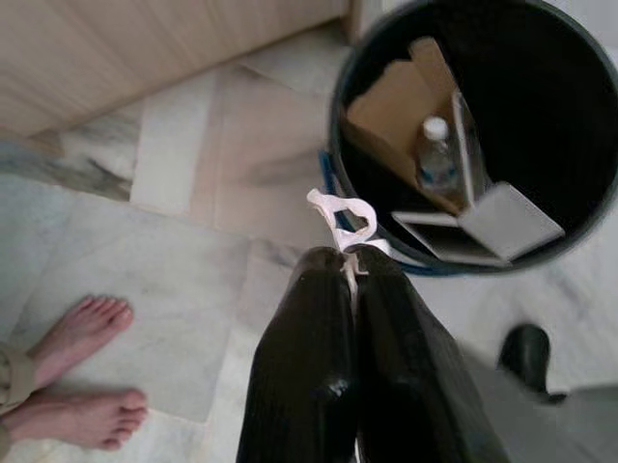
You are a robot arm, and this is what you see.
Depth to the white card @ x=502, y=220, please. About 33.9 cm from the camera.
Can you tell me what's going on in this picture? A dark gripper with a pale, curvy piece at its tip is held above a light tiled floor, next to a round black container of odds and ends and a person's bare feet.
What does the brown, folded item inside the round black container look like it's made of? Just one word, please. Cardboard
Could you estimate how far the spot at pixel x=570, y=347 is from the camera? 60.6 cm from the camera.
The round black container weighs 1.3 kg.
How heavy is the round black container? The round black container weighs 1.3 kg.
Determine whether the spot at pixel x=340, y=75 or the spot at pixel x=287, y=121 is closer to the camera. The spot at pixel x=340, y=75 is in front.
